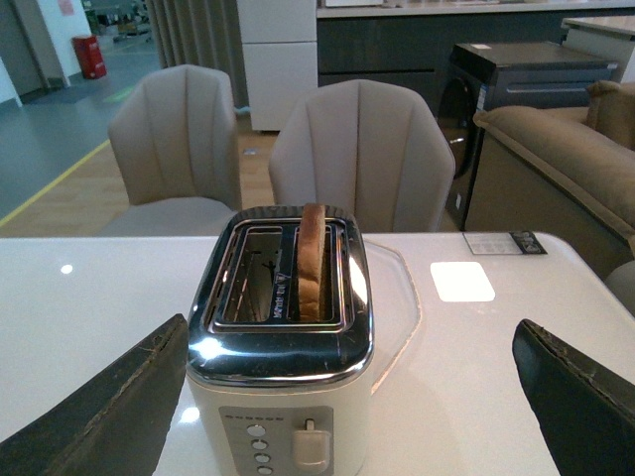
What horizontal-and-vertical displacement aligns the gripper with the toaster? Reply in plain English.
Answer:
Jog 3.2 cm left and 14.5 cm down.
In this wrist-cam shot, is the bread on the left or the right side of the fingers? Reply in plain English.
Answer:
That's left.
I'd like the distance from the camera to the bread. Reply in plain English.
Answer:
Around 33.6 cm.
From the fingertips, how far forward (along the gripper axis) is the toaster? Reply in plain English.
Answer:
I'd say 11.9 cm.
